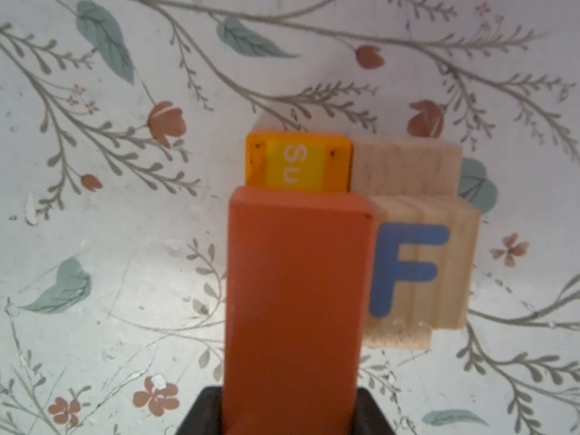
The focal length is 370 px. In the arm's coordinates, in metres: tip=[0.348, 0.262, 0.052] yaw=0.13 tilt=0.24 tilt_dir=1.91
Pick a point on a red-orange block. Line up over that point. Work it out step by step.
Red-orange block: pixel (302, 240)
Going straight down, the gripper lands at: (281, 411)
Error right in the image ≈ 0.004 m
Error up in the image ≈ 0.048 m
Image right, in the arm's axes = (cos(yaw), sin(yaw)) = (cos(0.13), sin(0.13)) = (0.992, 0.130)
Image up, in the arm's axes = (-sin(yaw), cos(yaw)) = (-0.130, 0.992)
Move = error right × image right + error up × image up = 0.004 × (0.992, 0.130) + 0.048 × (-0.130, 0.992) = (-0.002, 0.048) m
New position = tip + move = (0.348, 0.262) + (-0.002, 0.048) = (0.346, 0.310) m
Length of the move = √((-0.002)² + 0.048²) = 0.048 m
Lined up before moving (within 0.02 m)? 0.048 ≥ 0.02, so no
